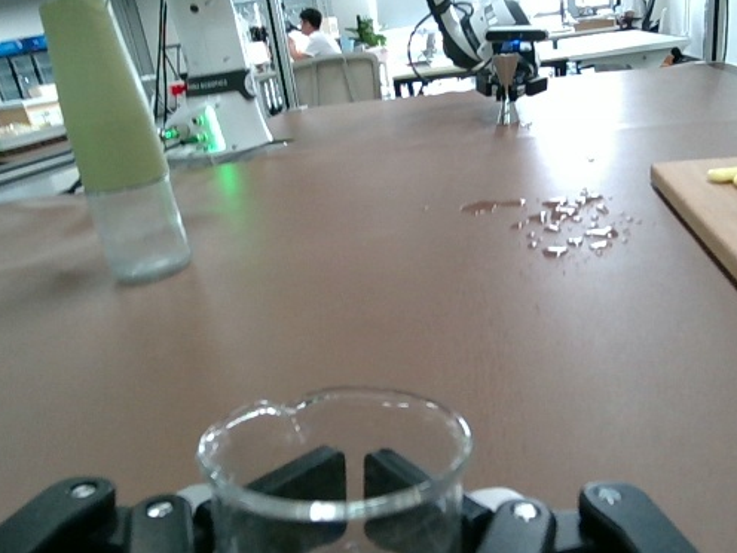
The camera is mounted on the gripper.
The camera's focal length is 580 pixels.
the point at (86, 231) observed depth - 70.3 centimeters
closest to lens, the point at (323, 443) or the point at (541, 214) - the point at (323, 443)
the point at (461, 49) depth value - 105.5 centimeters
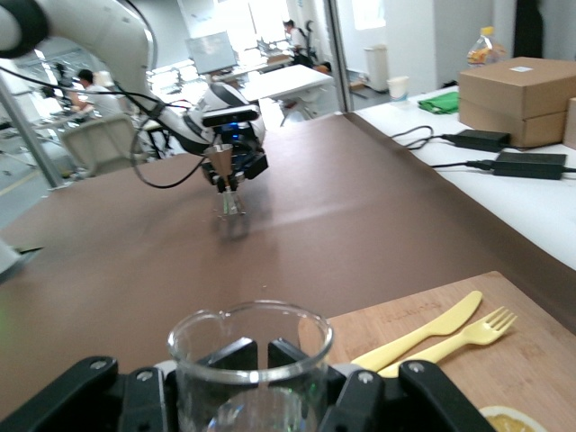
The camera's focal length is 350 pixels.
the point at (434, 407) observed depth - 9.7 centimeters
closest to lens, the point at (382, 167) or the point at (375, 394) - the point at (375, 394)
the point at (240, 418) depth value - 10.9 centimeters
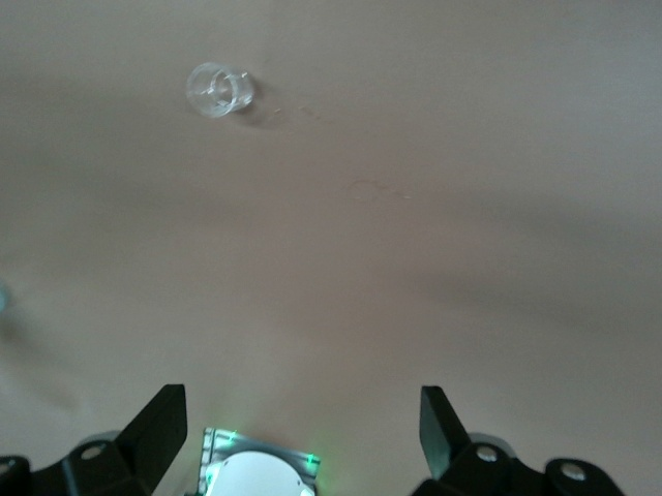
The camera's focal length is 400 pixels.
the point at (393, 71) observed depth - 41.2 centimeters
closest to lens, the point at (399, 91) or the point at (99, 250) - the point at (399, 91)
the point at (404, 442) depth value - 61.3 centimeters
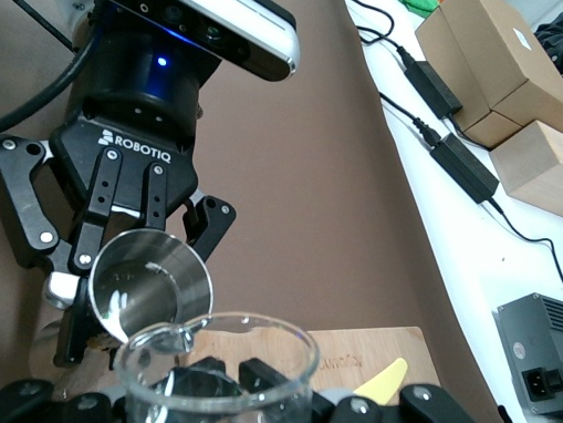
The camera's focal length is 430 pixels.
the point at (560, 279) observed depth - 66.2 centimeters
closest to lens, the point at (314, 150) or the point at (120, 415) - the point at (120, 415)
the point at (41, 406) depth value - 10.2 centimeters
